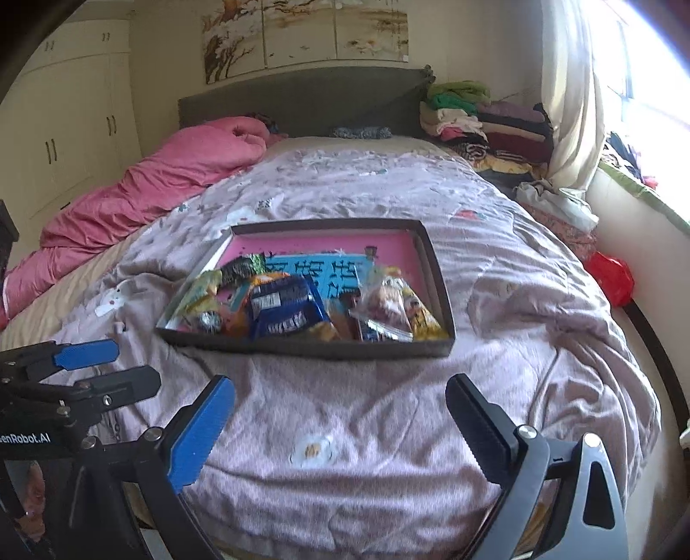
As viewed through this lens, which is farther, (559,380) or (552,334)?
(552,334)

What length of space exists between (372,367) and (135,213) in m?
0.76

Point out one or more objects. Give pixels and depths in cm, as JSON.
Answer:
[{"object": "quilt", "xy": [345, 409], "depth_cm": 20.6}]

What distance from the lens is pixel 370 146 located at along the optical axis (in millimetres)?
1275

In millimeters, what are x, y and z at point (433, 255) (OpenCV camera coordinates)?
(108, -54, 298)

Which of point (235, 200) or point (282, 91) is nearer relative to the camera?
point (235, 200)

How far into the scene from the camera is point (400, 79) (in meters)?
1.43

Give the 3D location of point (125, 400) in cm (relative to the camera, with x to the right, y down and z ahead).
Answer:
(-11.0, 5.0, 9.3)

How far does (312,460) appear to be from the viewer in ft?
0.56

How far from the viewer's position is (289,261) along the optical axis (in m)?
0.35

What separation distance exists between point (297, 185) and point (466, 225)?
16.67 inches

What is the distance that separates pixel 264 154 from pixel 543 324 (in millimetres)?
1200

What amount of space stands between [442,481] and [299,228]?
0.37 m

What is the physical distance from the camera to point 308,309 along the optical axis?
0.21 meters

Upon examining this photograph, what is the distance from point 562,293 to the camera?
248mm

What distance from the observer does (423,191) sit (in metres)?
0.58

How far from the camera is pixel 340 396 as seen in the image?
0.699 ft

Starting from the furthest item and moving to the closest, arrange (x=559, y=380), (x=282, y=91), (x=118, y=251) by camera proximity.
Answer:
1. (x=282, y=91)
2. (x=118, y=251)
3. (x=559, y=380)
